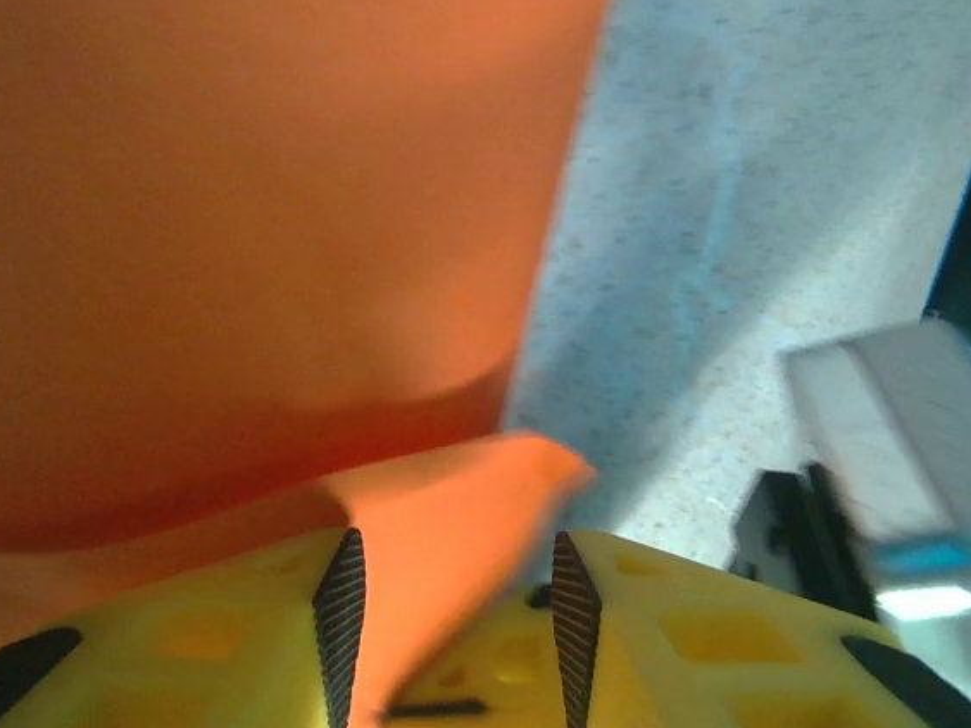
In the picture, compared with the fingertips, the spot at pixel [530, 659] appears lower.
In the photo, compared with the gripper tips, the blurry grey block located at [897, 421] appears higher.
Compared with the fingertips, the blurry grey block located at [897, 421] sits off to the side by 6 cm right.
